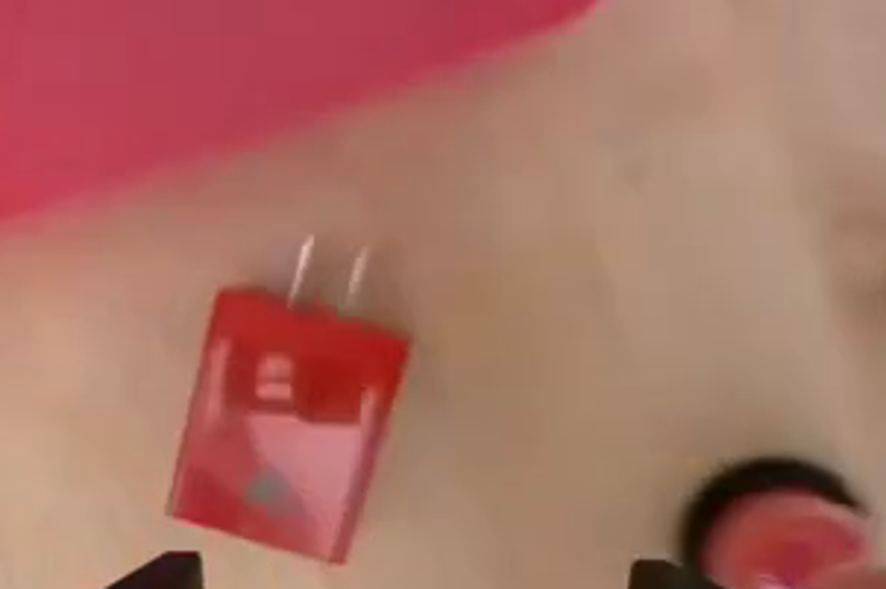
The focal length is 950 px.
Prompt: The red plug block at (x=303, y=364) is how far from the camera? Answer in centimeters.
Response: 22

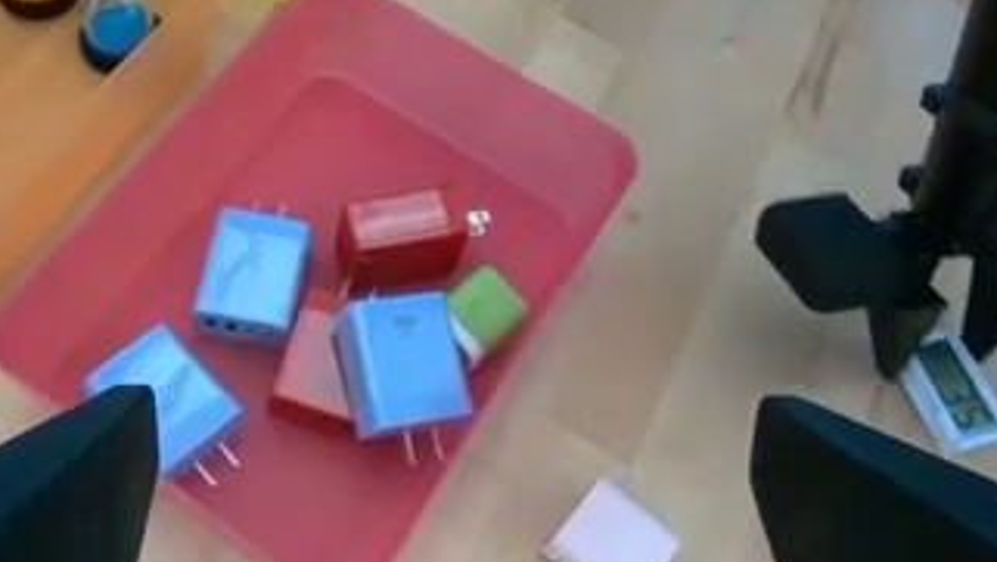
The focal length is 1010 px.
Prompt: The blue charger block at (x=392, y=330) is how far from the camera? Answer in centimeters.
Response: 43

